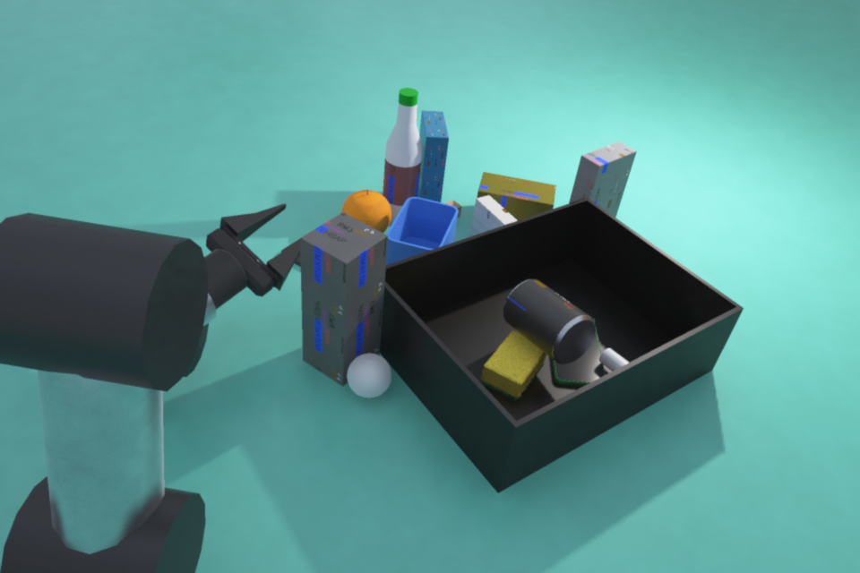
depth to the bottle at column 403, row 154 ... 1144 mm
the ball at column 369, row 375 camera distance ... 890 mm
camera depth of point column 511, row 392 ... 938 mm
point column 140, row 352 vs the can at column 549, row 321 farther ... the can at column 549, row 321
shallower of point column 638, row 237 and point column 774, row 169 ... point column 638, row 237
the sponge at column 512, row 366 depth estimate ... 942 mm
